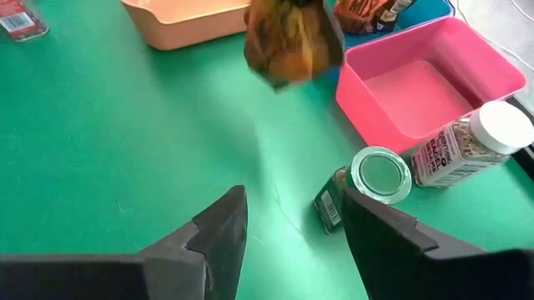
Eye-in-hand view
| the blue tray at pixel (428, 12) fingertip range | 39.9 cm |
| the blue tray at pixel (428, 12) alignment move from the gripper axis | 20.7 cm right, 10.5 cm up |
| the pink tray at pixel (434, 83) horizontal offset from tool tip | 21.7 cm right |
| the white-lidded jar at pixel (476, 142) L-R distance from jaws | 16.5 cm right |
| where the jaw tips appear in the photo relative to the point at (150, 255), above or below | above |
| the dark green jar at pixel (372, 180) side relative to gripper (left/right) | right |
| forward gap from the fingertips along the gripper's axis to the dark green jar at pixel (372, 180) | 7.4 cm |
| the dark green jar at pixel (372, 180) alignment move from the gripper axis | 5.9 cm right, 3.0 cm down |
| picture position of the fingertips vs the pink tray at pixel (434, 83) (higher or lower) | lower |
